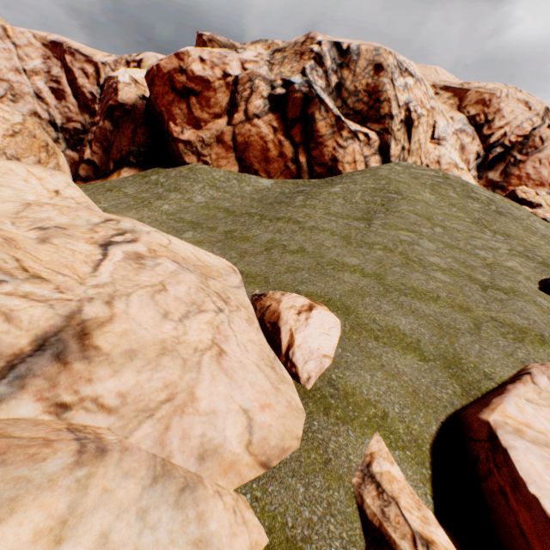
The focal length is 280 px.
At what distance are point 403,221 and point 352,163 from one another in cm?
1365

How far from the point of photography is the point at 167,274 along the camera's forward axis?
8.08 meters

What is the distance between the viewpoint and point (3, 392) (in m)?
4.68

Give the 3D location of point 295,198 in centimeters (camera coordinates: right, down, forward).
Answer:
(161, -614, 2195)

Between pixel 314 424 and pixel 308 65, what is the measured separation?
31522 millimetres

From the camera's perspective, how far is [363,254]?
13.3m

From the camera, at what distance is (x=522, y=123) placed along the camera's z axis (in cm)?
4053

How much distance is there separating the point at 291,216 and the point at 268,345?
11.5m

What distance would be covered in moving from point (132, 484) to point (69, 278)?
197 inches

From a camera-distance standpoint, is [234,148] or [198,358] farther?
[234,148]

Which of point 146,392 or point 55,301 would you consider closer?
point 146,392

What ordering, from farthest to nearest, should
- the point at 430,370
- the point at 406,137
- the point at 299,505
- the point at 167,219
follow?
the point at 406,137, the point at 167,219, the point at 430,370, the point at 299,505

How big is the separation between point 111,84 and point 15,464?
43308 mm

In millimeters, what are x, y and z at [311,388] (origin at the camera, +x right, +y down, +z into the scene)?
(861, 2685, 6484)

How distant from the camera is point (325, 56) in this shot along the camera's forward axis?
27.5 m

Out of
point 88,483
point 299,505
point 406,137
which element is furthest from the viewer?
point 406,137

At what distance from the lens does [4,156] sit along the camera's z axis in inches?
727

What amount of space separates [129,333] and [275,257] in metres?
8.16

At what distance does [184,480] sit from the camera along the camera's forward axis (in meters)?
4.10

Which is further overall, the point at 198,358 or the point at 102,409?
the point at 198,358

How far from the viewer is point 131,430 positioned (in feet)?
16.1

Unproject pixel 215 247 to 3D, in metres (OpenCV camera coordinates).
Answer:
(-3.17, -1.44, 14.58)

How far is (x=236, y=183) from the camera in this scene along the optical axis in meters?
26.2
